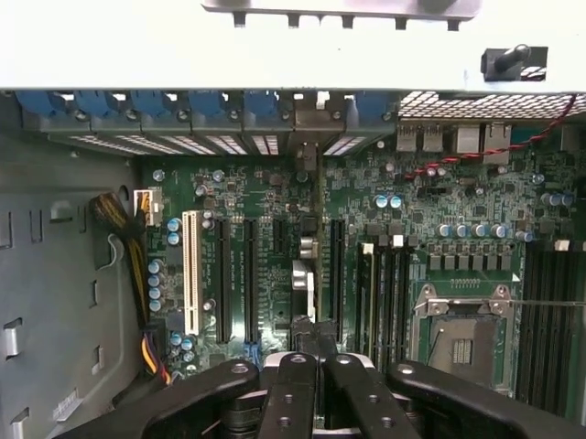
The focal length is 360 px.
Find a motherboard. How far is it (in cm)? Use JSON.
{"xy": [414, 242], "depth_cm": 24.3}
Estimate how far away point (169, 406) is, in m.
0.08
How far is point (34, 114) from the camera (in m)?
0.14
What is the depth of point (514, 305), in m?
0.27
